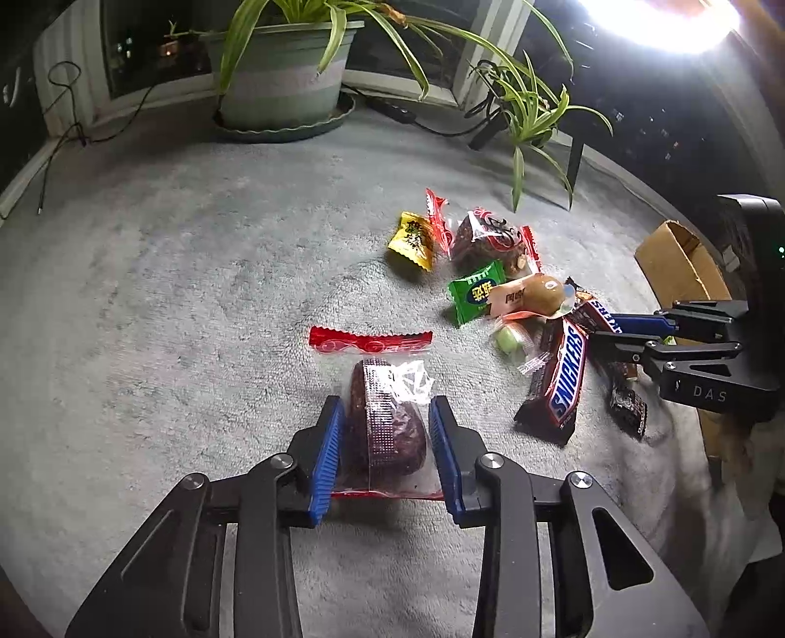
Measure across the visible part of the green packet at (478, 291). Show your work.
True size ≈ 2.1 cm
Edge pixels: (470, 275), (487, 307)
Apparent size = √((487 − 470)² + (307 − 275)²) = 36 px
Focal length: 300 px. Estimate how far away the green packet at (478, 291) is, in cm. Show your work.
Depth = focal length × true size / apparent size = 300 × 2.1 / 36 = 17.5 cm
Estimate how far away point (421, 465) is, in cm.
10.2
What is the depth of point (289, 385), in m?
0.134
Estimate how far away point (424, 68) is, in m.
0.311
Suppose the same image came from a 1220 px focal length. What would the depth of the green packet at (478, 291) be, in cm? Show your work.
Depth = focal length × true size / apparent size = 1220 × 2.1 / 36 = 71.2 cm
